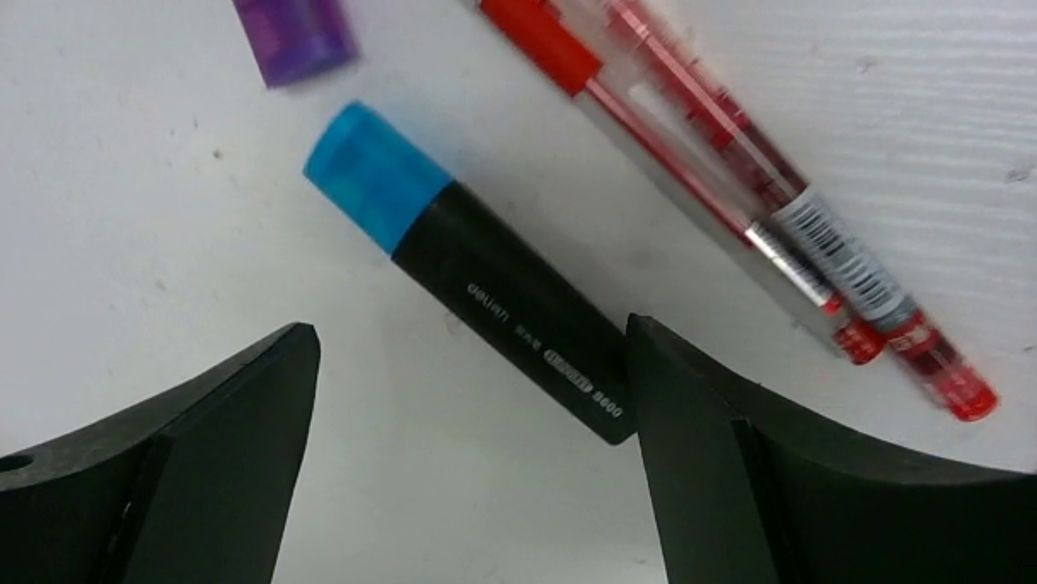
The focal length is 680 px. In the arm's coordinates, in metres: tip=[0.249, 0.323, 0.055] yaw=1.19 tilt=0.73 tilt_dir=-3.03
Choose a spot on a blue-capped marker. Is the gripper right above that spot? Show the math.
Blue-capped marker: at (435, 229)
Going straight down, the gripper lands at: (497, 313)
Error right in the picture ≈ -0.015 m
Error up in the picture ≈ 0.020 m
Picture right, in the arm's axes = (cos(yaw), sin(yaw)) = (cos(1.19), sin(1.19)) = (0.372, 0.928)
Picture up, in the arm's axes = (-sin(yaw), cos(yaw)) = (-0.928, 0.372)
Move = error right × picture right + error up × picture up = -0.015 × (0.372, 0.928) + 0.020 × (-0.928, 0.372) = (-0.024, -0.006) m
Goal = tip + move = (0.249, 0.323) + (-0.024, -0.006) = (0.225, 0.317) m
Length of the move = √((-0.024)² + (-0.006)²) = 0.025 m
Lined up (within 0.02 m)? 0.025 ≥ 0.02, so no
